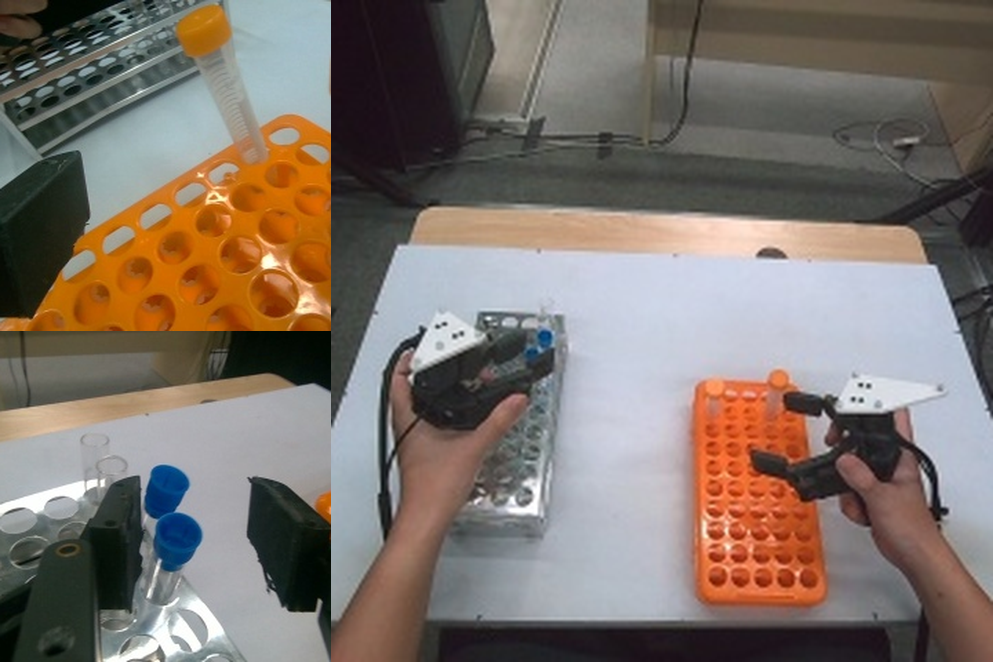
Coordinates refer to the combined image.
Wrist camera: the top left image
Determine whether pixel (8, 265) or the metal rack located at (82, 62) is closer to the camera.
Pixel (8, 265).
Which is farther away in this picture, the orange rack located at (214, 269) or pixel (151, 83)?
Pixel (151, 83).
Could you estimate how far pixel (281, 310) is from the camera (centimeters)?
11.8 cm.
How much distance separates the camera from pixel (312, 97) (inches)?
10.2 in.
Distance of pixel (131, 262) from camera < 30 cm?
Yes.
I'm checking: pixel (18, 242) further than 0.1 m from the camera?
No.
